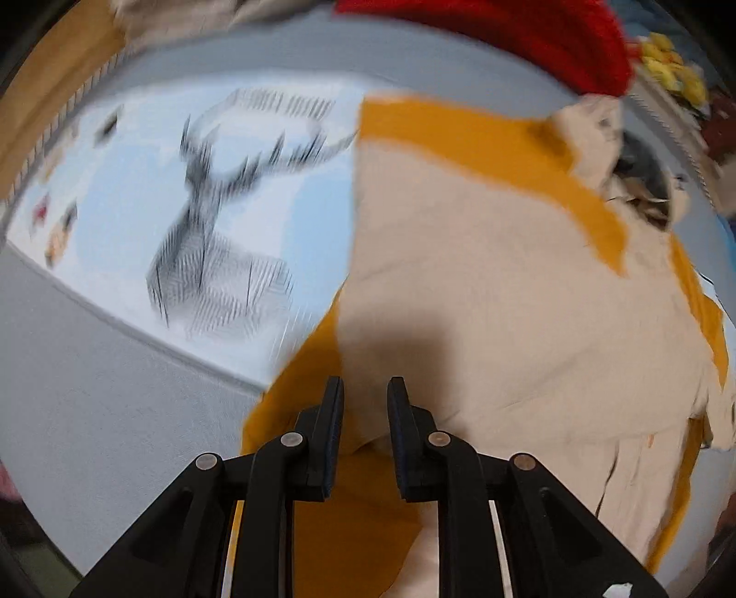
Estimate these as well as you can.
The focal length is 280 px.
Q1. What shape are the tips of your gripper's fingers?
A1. They are narrow, straight and roughly rectangular.

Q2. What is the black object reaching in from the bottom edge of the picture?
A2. your two-fingered gripper

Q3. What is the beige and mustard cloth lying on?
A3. a grey surface with a deer-print panel

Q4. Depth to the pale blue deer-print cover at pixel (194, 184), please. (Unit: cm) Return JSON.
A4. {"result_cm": 19.0}

